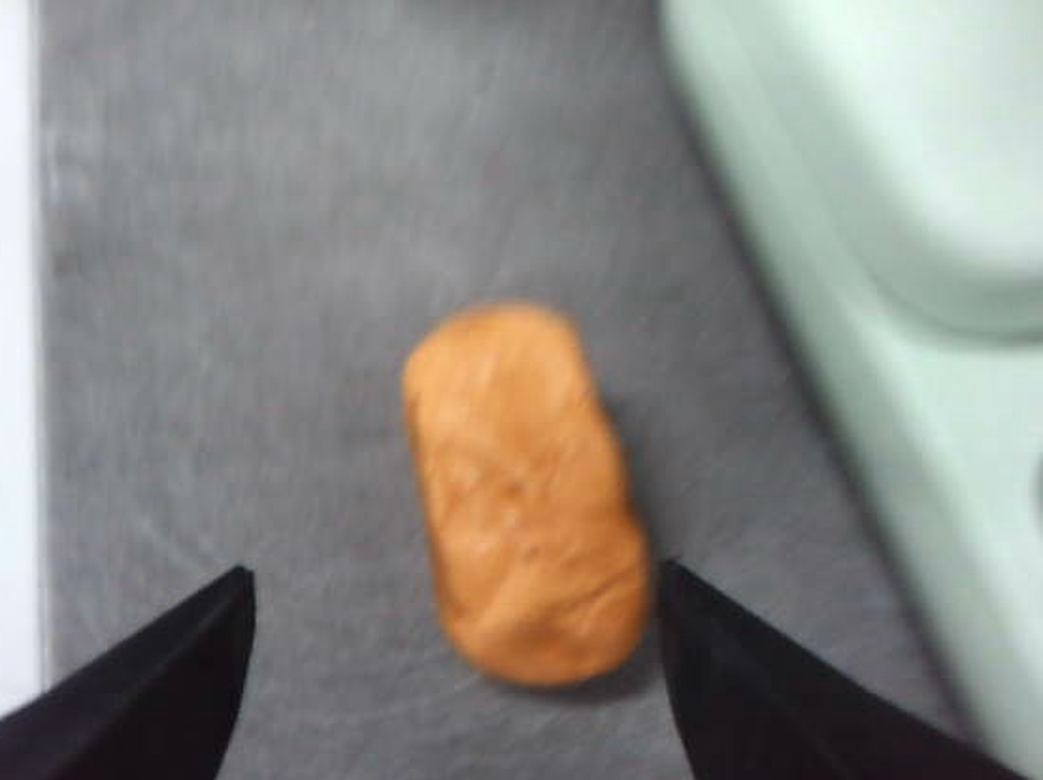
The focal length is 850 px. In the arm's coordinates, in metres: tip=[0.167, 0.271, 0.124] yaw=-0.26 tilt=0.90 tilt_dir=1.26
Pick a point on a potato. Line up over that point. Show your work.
Potato: at (525, 490)
Where the gripper would land: (427, 713)
Gap right in the picture ≈ 0.018 m
Gap up in the picture ≈ 0.038 m
Picture right, in the arm's axes = (cos(yaw), sin(yaw)) = (cos(-0.26), sin(-0.26)) = (0.966, -0.257)
Picture up, in the arm's axes = (-sin(yaw), cos(yaw)) = (0.257, 0.966)
Move = gap right × picture right + gap up × picture up = 0.018 × (0.966, -0.257) + 0.038 × (0.257, 0.966) = (0.027, 0.032) m
Goal = tip + move = (0.167, 0.271) + (0.027, 0.032) = (0.194, 0.303) m
Length of the move = √(0.027² + 0.032²) = 0.042 m
Lined up before moving (within 0.02 m)? 0.042 ≥ 0.02, so no
